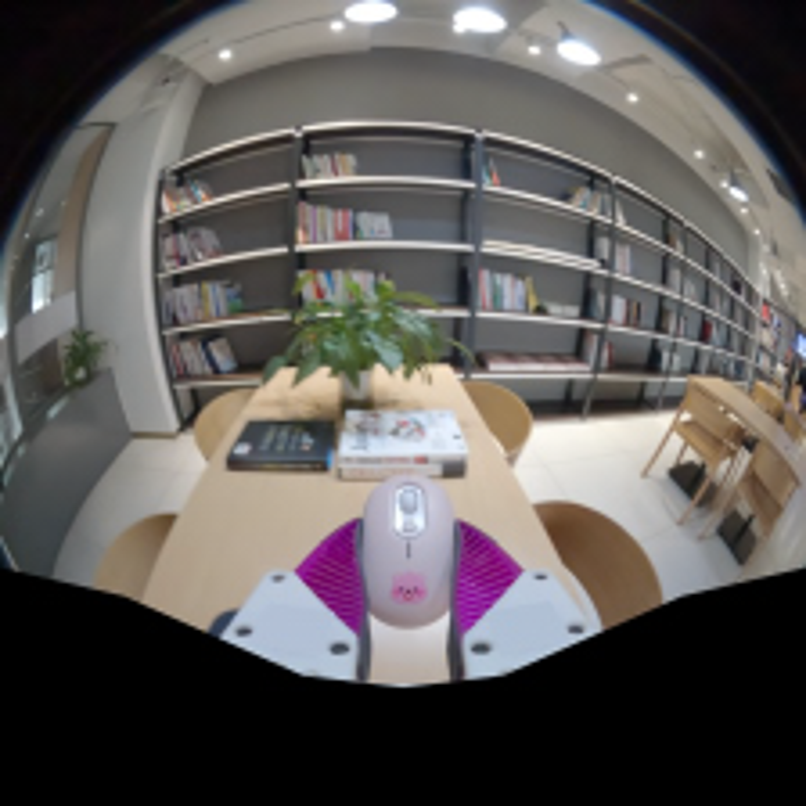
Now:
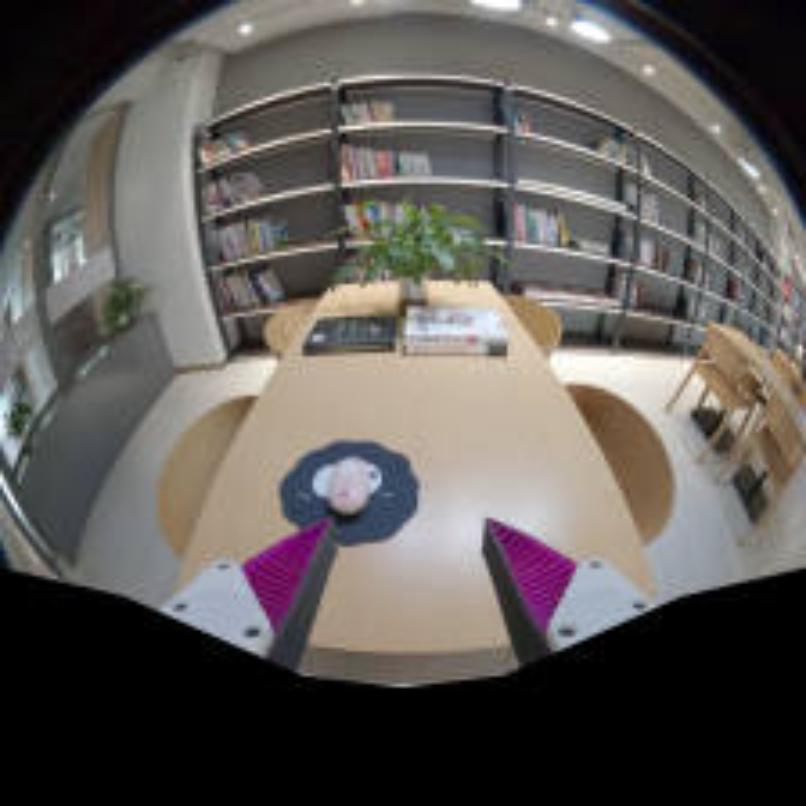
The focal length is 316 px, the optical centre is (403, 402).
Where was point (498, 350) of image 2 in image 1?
[454, 470]
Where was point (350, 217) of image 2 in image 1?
[304, 285]
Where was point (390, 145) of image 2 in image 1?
[350, 204]
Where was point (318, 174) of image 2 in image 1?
[274, 234]
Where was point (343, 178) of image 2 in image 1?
[298, 240]
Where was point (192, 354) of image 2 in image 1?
[146, 420]
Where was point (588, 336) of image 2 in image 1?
[556, 404]
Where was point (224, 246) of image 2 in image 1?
[178, 308]
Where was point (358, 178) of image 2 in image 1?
[314, 240]
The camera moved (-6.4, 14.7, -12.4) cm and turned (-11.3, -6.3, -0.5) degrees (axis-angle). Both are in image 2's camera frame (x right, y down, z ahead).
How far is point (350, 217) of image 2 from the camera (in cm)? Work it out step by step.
Same point in image 1: (304, 285)
Lens distortion: too large to triangulate
Depth ≈ 186.2 cm
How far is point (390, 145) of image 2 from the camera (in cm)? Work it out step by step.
Same point in image 1: (350, 204)
Lens distortion: too large to triangulate
Depth ≈ 165.6 cm
